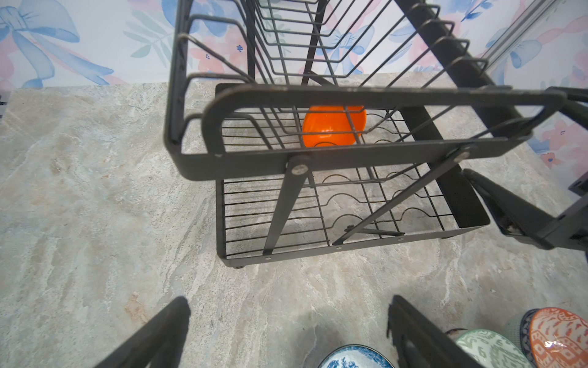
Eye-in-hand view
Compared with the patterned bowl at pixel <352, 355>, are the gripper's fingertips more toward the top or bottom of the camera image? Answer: top
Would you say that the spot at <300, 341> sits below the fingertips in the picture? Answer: yes
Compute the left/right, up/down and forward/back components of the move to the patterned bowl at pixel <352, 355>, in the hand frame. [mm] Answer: 80 to the right, 197 down, 77 forward
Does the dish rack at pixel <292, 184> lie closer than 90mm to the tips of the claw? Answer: yes
